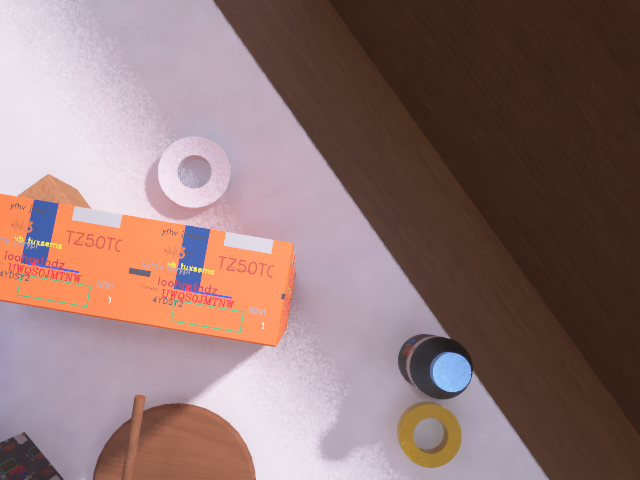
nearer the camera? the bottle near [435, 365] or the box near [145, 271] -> the box
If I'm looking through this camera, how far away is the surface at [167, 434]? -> 624 millimeters
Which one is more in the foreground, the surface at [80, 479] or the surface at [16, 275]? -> the surface at [16, 275]
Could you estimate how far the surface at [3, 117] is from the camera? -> 663 millimeters
